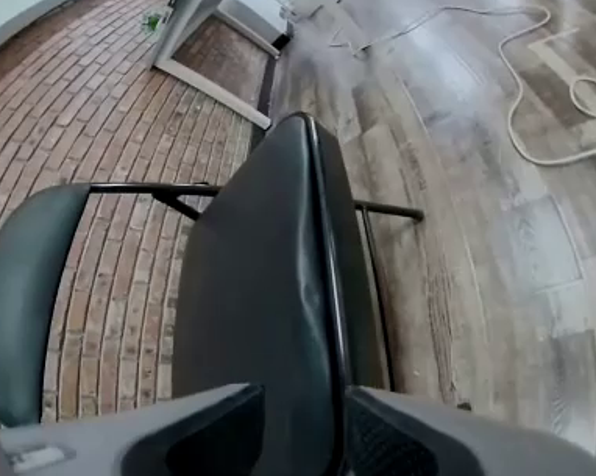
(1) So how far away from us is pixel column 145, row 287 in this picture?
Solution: 693 mm.
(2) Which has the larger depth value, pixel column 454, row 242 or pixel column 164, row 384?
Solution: Pixel column 164, row 384.
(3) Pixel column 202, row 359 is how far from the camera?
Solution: 214 mm.
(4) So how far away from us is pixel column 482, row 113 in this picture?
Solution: 482 mm.
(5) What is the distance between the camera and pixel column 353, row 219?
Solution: 192 mm.
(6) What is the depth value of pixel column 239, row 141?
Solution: 1246 mm.
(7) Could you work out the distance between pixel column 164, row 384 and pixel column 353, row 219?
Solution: 789 mm.
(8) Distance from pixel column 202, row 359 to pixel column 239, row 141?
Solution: 1237 mm.
